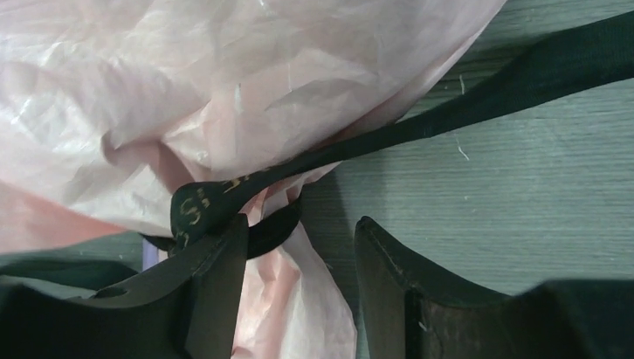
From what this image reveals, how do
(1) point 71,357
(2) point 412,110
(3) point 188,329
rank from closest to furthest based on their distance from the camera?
(1) point 71,357, (3) point 188,329, (2) point 412,110

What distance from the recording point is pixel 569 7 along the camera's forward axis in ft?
0.47

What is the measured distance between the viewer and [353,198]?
7.66 inches

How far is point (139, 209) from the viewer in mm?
153

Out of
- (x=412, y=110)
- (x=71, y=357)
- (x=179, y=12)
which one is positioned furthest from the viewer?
(x=412, y=110)

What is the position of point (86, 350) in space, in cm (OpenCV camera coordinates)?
(-2.9, 2.1, 4.6)

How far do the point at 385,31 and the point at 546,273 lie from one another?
0.460 ft

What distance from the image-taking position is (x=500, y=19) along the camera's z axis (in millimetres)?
150

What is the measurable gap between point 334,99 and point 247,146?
3.7cm

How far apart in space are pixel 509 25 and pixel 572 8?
21 millimetres

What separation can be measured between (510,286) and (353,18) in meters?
0.15

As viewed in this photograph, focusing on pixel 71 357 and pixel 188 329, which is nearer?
pixel 71 357

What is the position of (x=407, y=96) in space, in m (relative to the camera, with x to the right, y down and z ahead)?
(0.035, -0.032, 0.146)

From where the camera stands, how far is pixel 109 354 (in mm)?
51

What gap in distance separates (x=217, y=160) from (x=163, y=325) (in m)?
0.09

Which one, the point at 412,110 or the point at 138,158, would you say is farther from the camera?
the point at 412,110

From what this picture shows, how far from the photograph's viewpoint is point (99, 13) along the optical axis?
0.437ft

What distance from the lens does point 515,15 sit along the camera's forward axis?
0.15 metres

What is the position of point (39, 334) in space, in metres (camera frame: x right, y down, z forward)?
(-0.029, 0.016, 0.038)

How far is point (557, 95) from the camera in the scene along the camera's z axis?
0.15 meters

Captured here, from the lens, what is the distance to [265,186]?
0.467 ft

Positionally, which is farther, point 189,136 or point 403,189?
point 403,189

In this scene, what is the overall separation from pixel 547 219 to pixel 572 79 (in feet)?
0.21
